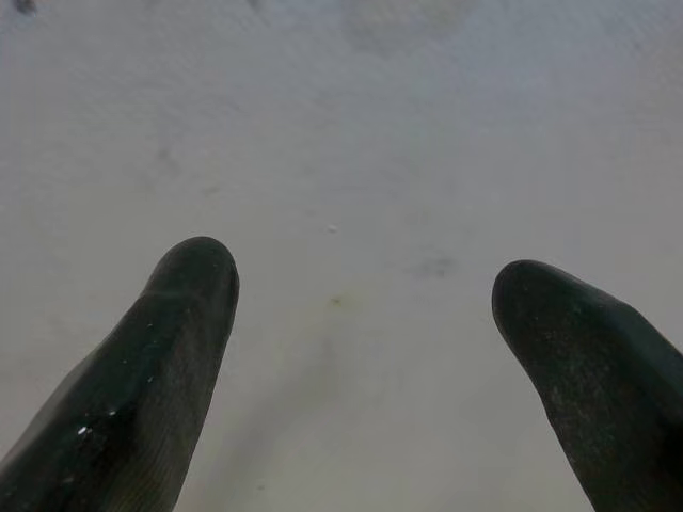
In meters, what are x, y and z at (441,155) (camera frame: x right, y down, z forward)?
(0.057, -0.060, 0.258)

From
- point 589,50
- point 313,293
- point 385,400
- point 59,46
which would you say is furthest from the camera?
point 385,400

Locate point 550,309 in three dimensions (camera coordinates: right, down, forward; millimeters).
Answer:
(39, 10, 82)

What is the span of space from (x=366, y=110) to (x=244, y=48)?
0.229 ft

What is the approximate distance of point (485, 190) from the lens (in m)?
0.28

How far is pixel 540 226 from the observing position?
297 mm

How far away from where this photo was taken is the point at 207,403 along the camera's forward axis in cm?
8.4

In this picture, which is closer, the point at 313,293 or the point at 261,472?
the point at 313,293

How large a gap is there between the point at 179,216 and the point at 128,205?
2.8 cm

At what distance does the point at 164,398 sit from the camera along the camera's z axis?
0.208 feet

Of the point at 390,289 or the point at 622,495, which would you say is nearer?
the point at 622,495

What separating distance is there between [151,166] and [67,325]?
13.0cm

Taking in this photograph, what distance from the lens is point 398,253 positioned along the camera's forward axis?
291 mm

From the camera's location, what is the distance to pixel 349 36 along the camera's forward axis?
0.22 m

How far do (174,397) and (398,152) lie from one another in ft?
0.69

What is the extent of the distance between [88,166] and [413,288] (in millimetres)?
215

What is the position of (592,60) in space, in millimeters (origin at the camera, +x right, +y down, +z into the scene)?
(138, -110, 240)

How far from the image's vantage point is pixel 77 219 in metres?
0.24

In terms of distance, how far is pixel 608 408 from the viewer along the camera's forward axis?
6.7 centimetres

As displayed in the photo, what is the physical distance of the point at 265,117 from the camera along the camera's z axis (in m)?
0.23

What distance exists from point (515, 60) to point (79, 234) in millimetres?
265

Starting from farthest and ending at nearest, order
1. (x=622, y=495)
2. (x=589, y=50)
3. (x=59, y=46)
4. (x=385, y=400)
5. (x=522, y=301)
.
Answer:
(x=385, y=400)
(x=589, y=50)
(x=59, y=46)
(x=522, y=301)
(x=622, y=495)

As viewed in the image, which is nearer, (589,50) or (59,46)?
(59,46)
